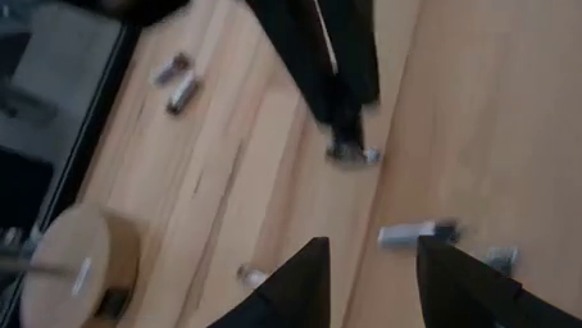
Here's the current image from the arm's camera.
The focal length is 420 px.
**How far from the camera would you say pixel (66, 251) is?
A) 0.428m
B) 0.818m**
A

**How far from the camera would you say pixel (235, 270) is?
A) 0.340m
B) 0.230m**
A

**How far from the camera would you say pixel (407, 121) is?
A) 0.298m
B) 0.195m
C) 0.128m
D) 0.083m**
A

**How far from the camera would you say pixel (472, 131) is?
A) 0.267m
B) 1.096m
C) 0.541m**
A

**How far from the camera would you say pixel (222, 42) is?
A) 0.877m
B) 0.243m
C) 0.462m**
C

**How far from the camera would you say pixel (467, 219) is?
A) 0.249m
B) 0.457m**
A

